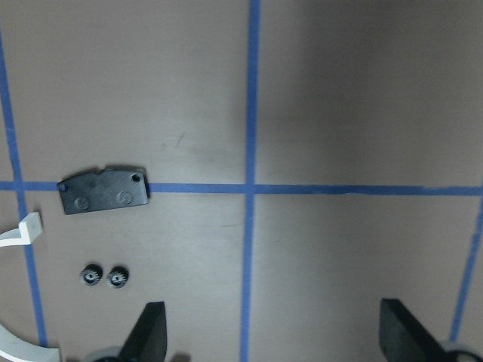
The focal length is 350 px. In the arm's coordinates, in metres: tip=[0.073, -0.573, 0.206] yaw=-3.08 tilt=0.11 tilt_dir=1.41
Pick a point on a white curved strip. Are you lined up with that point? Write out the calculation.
White curved strip: at (29, 230)
Spot straight below the gripper: (261, 194)
Error right in the image ≈ -0.237 m
Error up in the image ≈ -0.028 m
Image right, in the arm's axes = (cos(yaw), sin(yaw)) = (cos(-3.08), sin(-3.08)) = (-0.998, -0.062)
Image up, in the arm's axes = (-sin(yaw), cos(yaw)) = (0.062, -0.998)
Move = error right × image right + error up × image up = -0.237 × (-0.998, -0.062) + (-0.028) × (0.062, -0.998) = (0.235, 0.043) m
New position = tip + move = (0.073, -0.573) + (0.235, 0.043) = (0.308, -0.530) m
Distance to move = √(0.235² + 0.043²) = 0.239 m
Lined up (within 0.02 m)? 0.239 ≥ 0.02, so no
